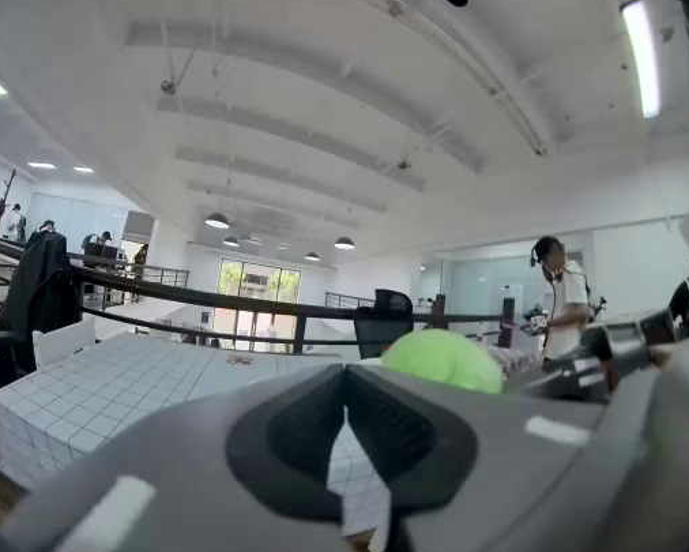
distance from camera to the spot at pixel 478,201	324.8 centimetres
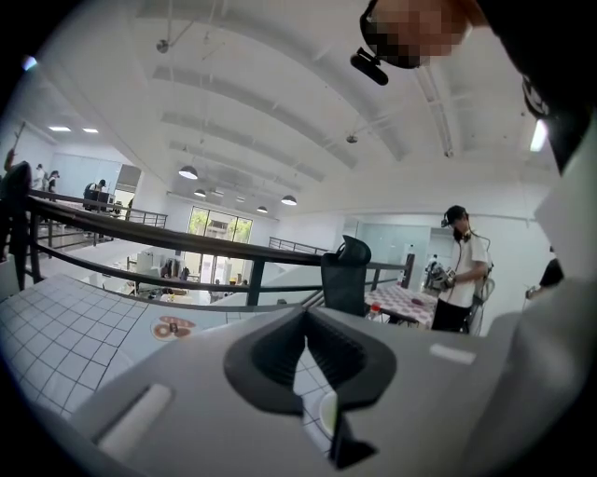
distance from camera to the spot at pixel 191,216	477.0 centimetres
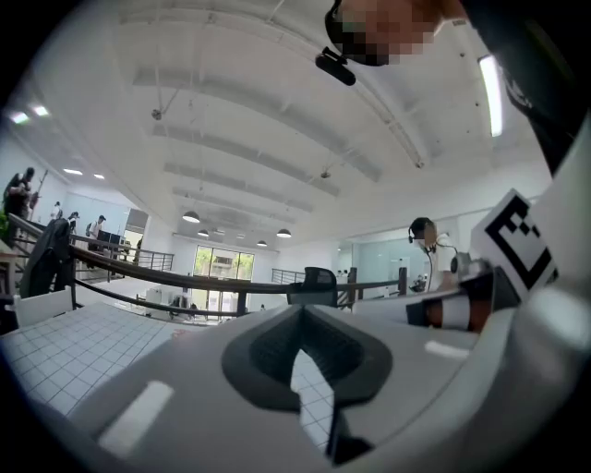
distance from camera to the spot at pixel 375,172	311.2 centimetres
